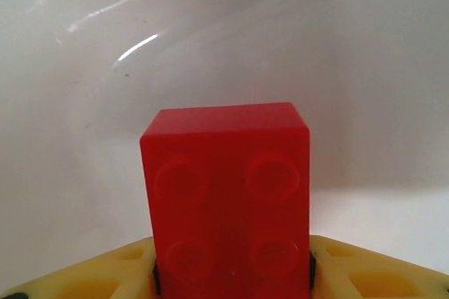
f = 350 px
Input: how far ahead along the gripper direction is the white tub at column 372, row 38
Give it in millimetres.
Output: 30
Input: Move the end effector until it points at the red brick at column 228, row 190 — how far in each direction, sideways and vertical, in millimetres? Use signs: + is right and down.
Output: (-2, -28)
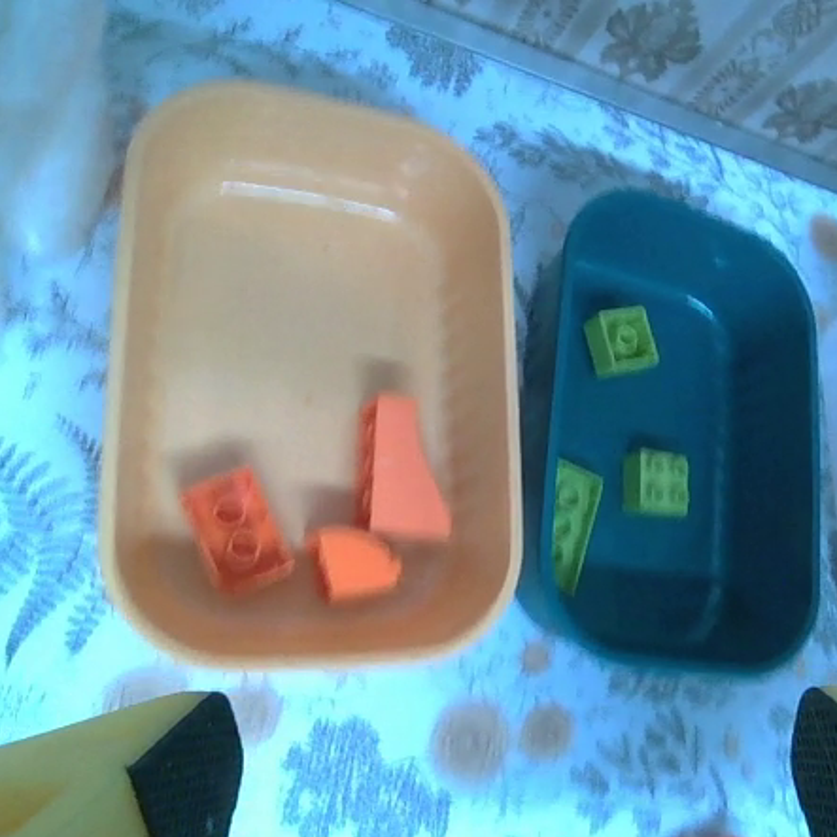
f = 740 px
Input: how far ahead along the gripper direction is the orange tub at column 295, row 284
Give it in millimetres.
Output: 295
